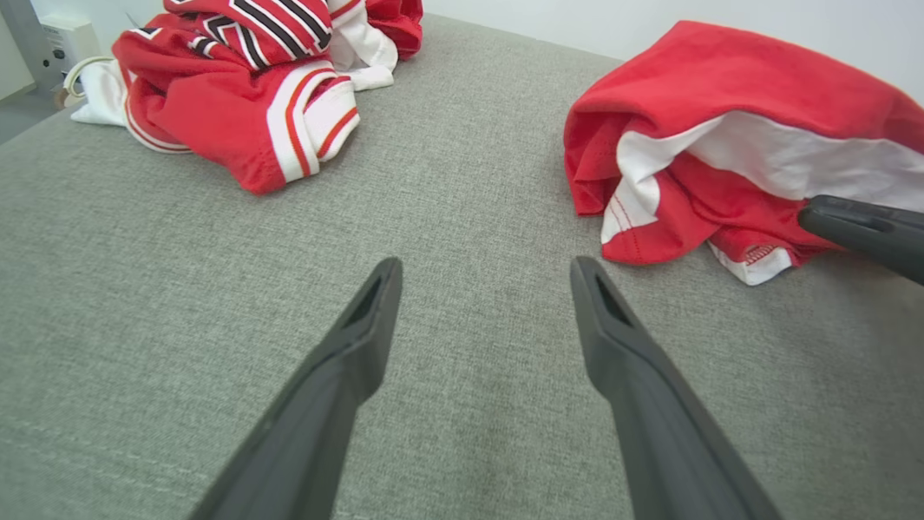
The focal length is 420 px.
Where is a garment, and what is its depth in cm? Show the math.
Location: (749, 93)
Edge pixels: (746, 284), (788, 43)
Apparent size = √((788 − 746)² + (284 − 43)²) = 245 px
Real size ≈ 10.3 cm
Depth = focal length × real size ÷ apparent size = 420 × 10.3 ÷ 245 = 17.7 cm
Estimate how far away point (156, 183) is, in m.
0.191
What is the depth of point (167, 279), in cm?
16.3
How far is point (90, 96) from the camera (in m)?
0.214
